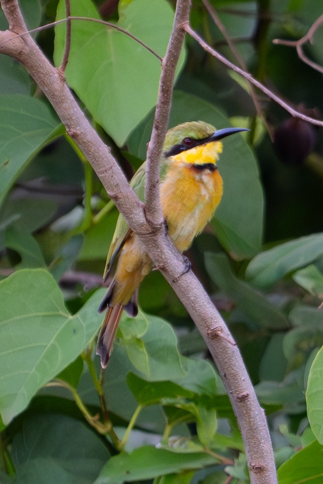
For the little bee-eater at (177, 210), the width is 0.050 meters.
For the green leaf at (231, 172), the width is 0.071 meters.
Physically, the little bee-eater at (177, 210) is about 0.155 meters in length.
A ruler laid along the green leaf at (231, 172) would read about 0.110 meters.
